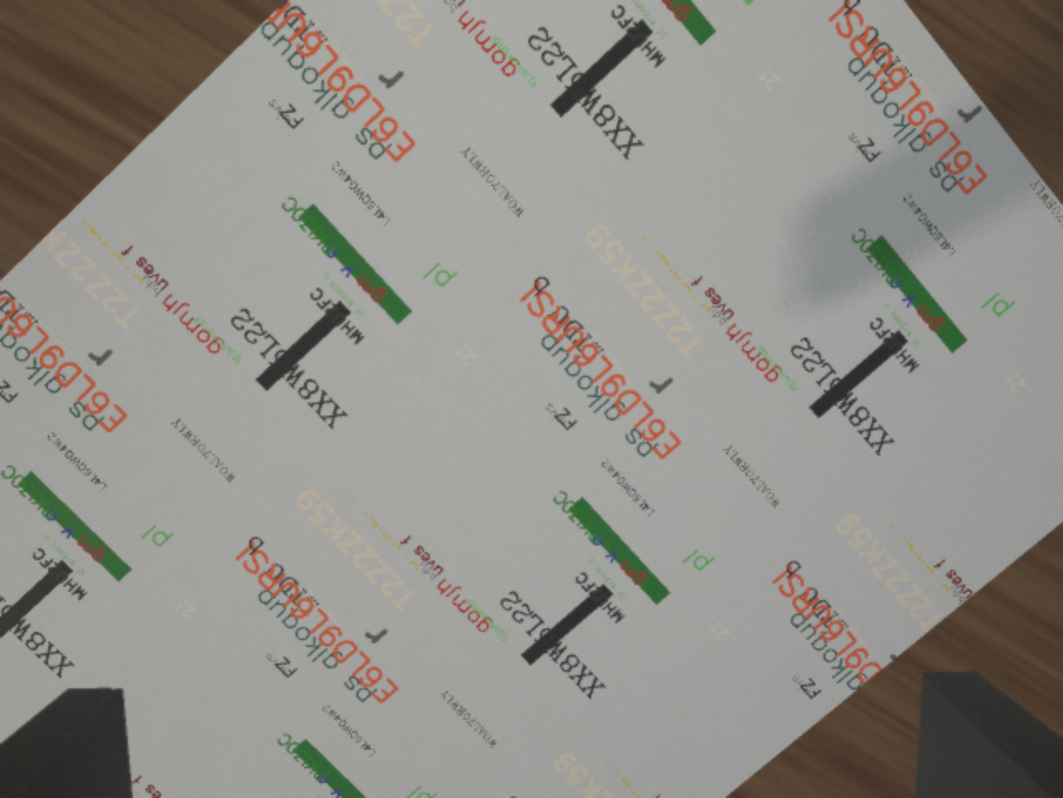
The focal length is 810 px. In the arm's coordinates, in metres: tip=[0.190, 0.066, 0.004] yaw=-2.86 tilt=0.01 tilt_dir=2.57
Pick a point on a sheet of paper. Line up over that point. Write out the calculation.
Sheet of paper: pixel (525, 398)
Spot straight below the gripper: (521, 542)
Gap right in the picture ≈ 0.001 m
Gap up in the picture ≈ 0.035 m
Picture right, in the arm's axes = (cos(yaw), sin(yaw)) = (cos(-2.86), sin(-2.86)) = (-0.961, -0.278)
Picture up, in the arm's axes = (-sin(yaw), cos(yaw)) = (0.278, -0.961)
Move = gap right * picture right + gap up * picture up = 0.001 * (-0.961, -0.278) + 0.035 * (0.278, -0.961) = (0.009, -0.034) m
New position = tip + move = (0.190, 0.066) + (0.009, -0.034) = (0.199, 0.032) m
Distance to move = sqrt(0.009^2 + (-0.034)^2) = 0.035 m
Lined up already (within 0.02 m)? 0.035 >= 0.02, so no
